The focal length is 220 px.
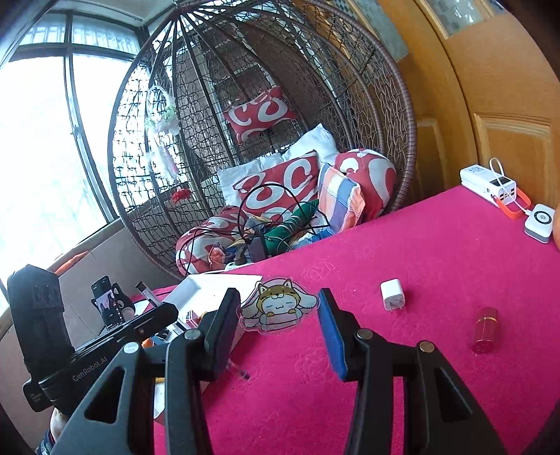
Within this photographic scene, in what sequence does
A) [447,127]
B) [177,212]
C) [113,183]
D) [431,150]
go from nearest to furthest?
1. [447,127]
2. [431,150]
3. [113,183]
4. [177,212]

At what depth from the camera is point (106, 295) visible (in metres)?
0.425

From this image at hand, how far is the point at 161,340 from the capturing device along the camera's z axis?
1.122 feet

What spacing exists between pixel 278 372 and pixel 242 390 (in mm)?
53

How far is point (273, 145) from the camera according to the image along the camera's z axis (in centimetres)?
101.0

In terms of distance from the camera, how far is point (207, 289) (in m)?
0.483

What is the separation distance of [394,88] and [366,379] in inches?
23.60

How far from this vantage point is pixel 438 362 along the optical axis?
0.051 m

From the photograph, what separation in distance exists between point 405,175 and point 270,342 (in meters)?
0.429

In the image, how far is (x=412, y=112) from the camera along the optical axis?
36.0cm

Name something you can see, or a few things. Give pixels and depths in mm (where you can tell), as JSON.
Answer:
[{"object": "red lipstick", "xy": [485, 329]}, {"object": "white power bank", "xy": [488, 184]}, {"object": "flat cartoon cat sticker", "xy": [278, 310], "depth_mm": 113}, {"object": "white charger plug", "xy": [393, 294], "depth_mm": 223}]

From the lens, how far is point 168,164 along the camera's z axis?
652mm

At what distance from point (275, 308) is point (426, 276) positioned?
0.797ft

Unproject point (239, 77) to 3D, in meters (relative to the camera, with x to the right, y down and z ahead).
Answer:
(-0.179, -0.739, 0.796)

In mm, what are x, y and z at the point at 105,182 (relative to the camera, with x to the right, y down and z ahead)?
(-816, -256, 753)

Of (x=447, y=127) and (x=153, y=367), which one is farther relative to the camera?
(x=447, y=127)

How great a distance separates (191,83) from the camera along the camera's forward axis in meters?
0.728

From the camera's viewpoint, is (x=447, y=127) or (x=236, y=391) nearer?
(x=236, y=391)
